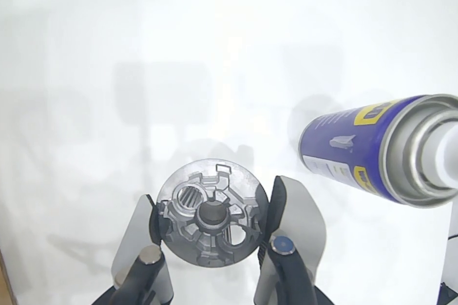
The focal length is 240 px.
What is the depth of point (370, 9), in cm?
15.3
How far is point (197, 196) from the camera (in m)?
0.109
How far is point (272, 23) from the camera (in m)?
0.156
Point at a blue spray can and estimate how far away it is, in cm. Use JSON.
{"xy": [419, 150], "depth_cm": 8.0}
